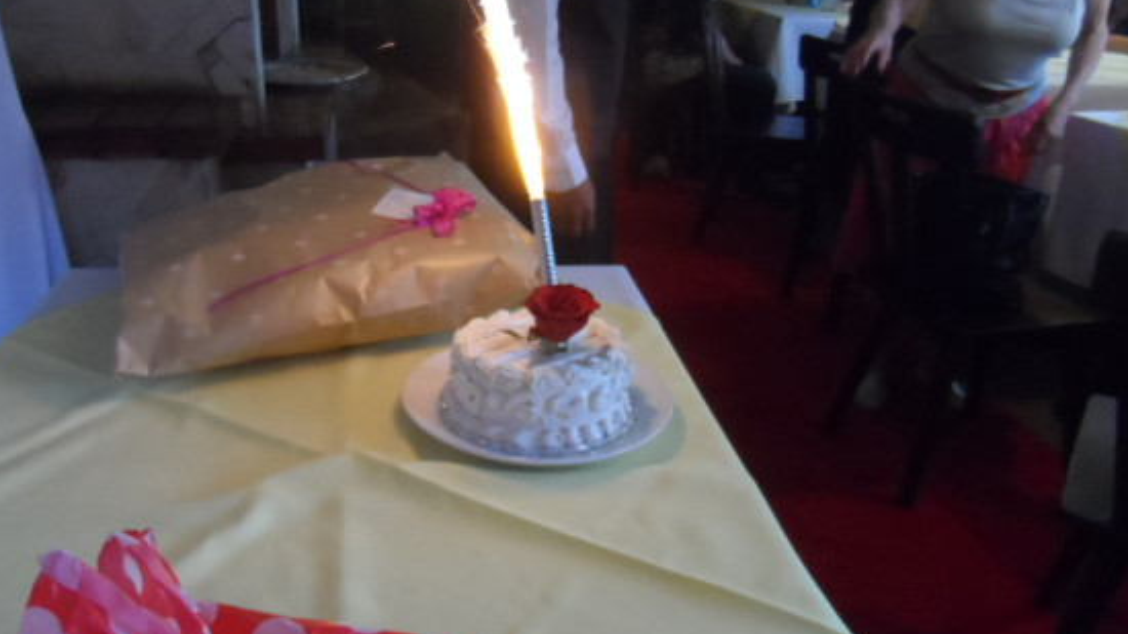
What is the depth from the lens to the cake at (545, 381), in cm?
95.0
